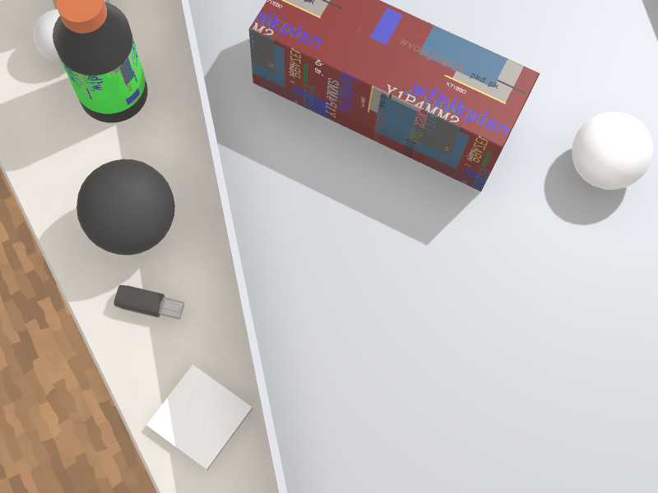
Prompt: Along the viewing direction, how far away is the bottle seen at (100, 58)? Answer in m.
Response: 0.622m

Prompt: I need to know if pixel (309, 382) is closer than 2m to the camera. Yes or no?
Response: yes

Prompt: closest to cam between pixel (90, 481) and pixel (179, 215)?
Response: pixel (179, 215)

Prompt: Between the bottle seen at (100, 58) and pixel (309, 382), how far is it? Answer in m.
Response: 0.261m

